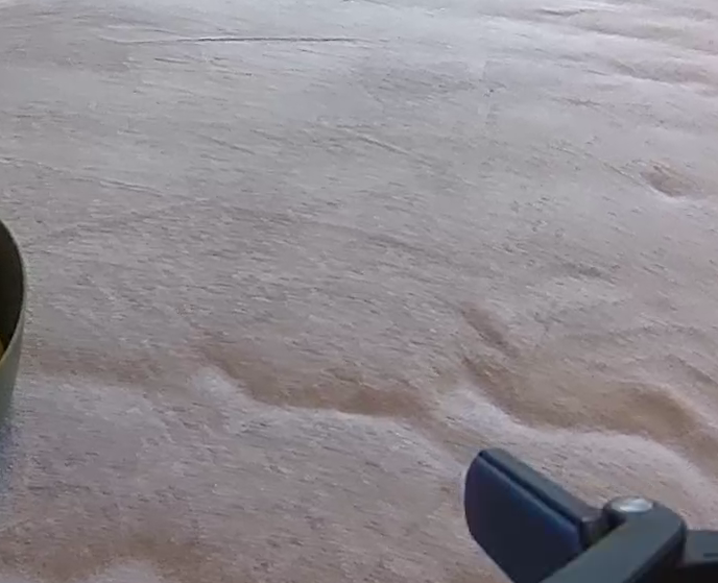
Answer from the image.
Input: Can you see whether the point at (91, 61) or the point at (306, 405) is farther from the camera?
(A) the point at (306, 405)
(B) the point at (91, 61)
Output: B
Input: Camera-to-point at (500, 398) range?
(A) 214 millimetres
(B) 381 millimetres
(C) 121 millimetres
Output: B
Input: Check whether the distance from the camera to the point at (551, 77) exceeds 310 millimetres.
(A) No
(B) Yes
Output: B
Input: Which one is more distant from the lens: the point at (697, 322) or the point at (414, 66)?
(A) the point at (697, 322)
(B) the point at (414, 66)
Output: B
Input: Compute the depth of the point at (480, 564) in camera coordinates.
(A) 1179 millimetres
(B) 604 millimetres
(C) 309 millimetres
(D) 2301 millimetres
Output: C
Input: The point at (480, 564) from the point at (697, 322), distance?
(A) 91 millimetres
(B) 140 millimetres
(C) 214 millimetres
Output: C
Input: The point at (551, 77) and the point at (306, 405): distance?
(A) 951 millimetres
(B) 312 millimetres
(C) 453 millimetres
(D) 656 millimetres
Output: C
